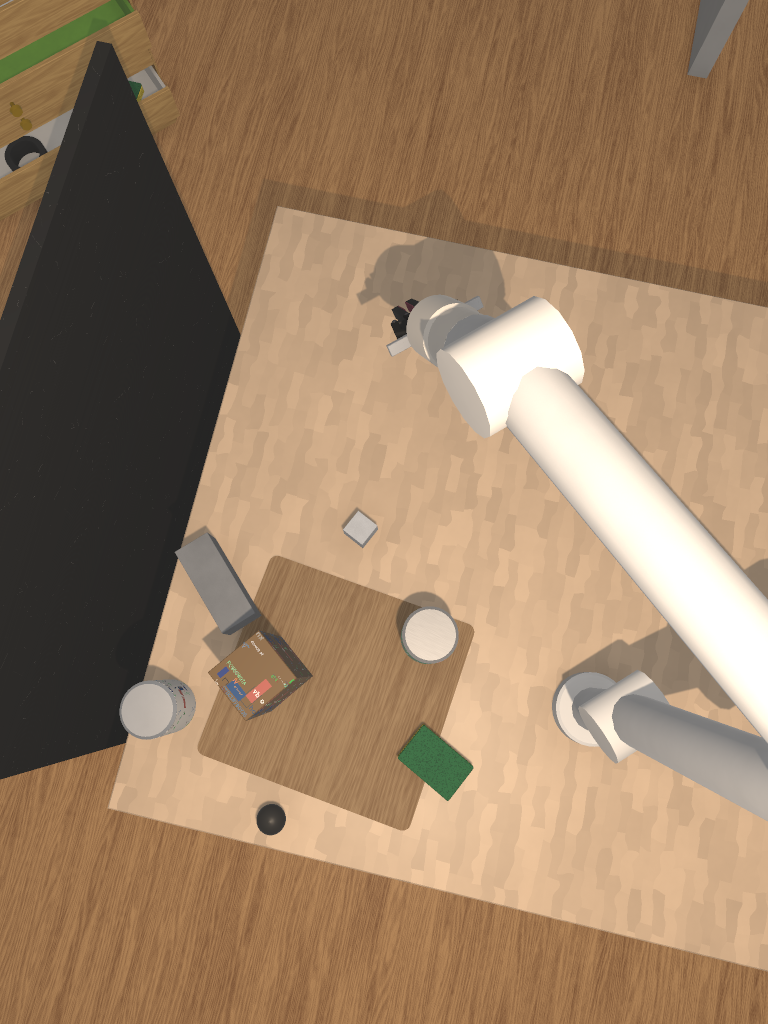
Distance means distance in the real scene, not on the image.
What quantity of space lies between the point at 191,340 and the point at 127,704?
79.6 cm

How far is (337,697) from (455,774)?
0.194 metres

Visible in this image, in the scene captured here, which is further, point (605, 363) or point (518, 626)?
point (605, 363)

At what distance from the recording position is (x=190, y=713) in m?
1.087

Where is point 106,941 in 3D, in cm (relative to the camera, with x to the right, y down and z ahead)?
(-63.6, 98.4, 180.4)

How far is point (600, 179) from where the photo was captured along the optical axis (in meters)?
2.172

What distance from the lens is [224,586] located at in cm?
108.9

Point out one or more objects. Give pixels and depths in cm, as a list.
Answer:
- can [429,635]: 102.3 cm
- ball [271,819]: 105.0 cm

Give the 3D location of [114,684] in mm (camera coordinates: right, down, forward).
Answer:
(-531, 340, 1551)

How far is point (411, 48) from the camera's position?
7.398 feet

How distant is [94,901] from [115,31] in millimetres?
1992

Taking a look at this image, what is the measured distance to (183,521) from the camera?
1.763m

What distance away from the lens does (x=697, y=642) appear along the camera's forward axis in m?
0.502

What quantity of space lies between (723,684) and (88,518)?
1026mm

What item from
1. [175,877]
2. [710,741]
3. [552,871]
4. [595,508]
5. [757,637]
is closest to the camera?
[757,637]

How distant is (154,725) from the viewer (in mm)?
1005

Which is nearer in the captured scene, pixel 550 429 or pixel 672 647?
pixel 550 429

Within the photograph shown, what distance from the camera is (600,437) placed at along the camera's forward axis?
0.538 metres
